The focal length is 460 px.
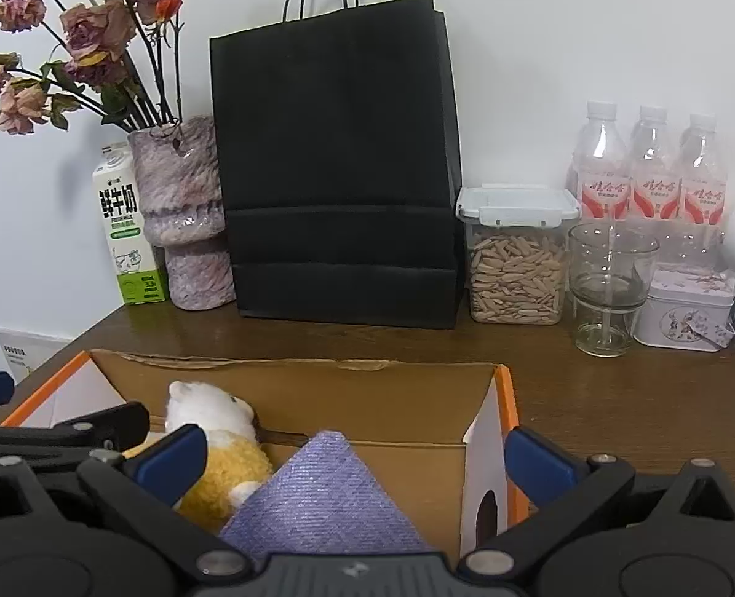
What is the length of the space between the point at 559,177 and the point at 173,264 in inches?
19.11

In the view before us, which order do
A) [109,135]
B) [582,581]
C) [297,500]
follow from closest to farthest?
[582,581] → [297,500] → [109,135]

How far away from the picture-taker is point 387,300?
47.5cm

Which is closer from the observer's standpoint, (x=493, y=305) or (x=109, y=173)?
(x=493, y=305)

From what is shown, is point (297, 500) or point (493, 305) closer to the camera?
point (297, 500)

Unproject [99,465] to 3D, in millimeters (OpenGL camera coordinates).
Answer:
(-55, -34, -78)

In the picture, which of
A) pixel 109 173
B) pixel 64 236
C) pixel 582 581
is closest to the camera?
pixel 582 581

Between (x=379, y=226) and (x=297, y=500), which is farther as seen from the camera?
(x=379, y=226)

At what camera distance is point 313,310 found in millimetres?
507

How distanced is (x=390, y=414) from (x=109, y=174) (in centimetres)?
50.2

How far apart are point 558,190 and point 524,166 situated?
0.168 feet

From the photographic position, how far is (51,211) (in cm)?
74.0

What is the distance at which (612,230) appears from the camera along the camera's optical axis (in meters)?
0.409

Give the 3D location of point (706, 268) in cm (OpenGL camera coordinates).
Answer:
(37.4, 3.7, -40.3)

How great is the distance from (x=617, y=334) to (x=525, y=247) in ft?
0.403

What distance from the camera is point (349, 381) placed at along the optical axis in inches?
11.67

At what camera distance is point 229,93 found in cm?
44.2

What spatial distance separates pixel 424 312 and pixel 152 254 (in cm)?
38.1

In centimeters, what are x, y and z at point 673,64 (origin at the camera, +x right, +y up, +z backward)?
(34.6, 26.9, -38.1)

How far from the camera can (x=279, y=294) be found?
20.21 inches

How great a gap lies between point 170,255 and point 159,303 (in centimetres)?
9.9

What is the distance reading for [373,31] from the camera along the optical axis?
373 millimetres

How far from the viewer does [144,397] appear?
0.345 metres
